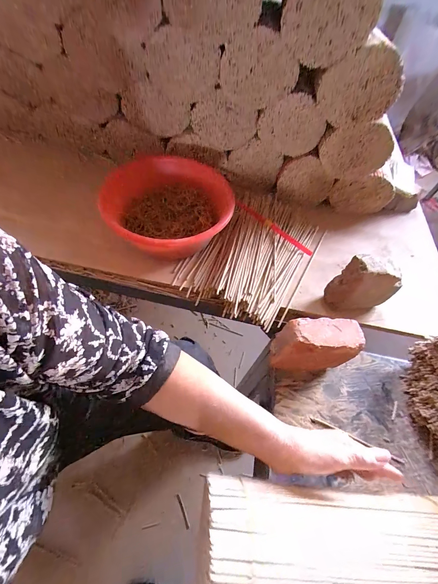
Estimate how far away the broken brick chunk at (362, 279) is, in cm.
51.0
